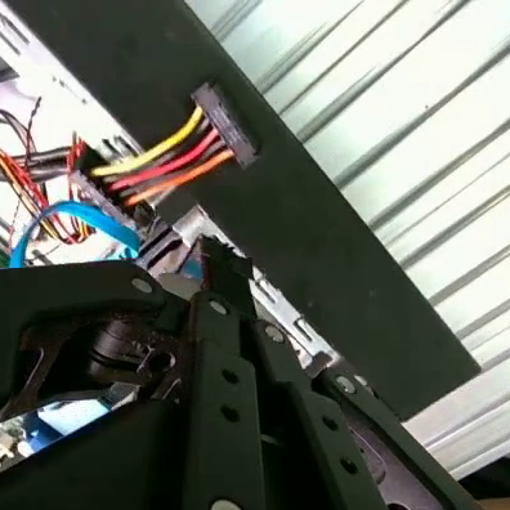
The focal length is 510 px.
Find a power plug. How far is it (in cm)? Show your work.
Location: (222, 129)
Edge pixels: (202, 87), (253, 160)
Size in pixels = sqrt((253 - 202)^2 + (160 - 87)^2) = 89 px
Physical size ≈ 2.4 cm
Depth = focal length * physical size / size in pixels = 510 * 2.4 / 89 = 13.8 cm
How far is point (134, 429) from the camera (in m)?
0.081
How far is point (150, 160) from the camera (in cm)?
15.3
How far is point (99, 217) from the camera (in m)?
0.226
